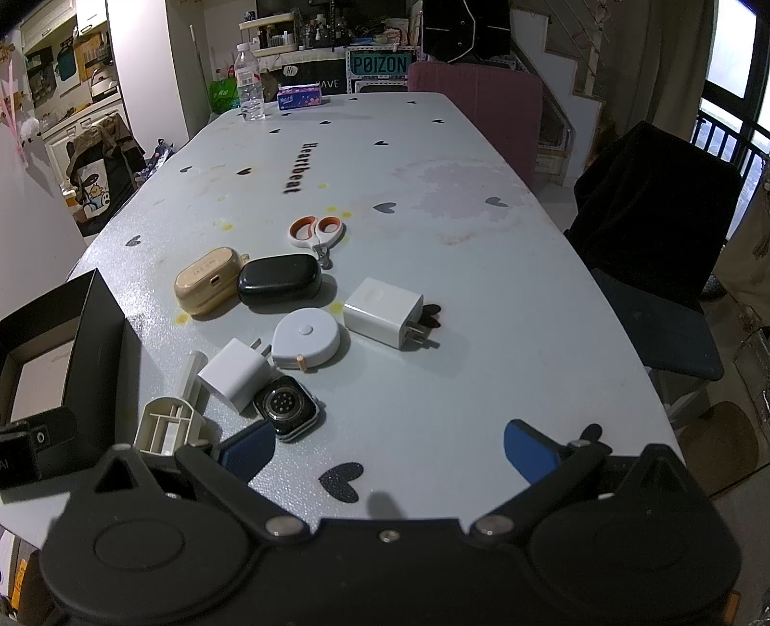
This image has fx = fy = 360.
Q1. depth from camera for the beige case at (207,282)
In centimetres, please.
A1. Its depth is about 29.0 cm.

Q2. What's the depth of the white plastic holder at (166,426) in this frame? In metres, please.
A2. It's 0.220 m away.

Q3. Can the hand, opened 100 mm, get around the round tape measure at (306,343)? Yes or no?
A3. yes

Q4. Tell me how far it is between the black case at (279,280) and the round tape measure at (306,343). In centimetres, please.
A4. It comes to 6.7 cm.

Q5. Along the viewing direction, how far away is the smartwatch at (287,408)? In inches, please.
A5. 9.3 in from the camera.

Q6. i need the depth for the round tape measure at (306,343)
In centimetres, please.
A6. 26.7 cm or so.

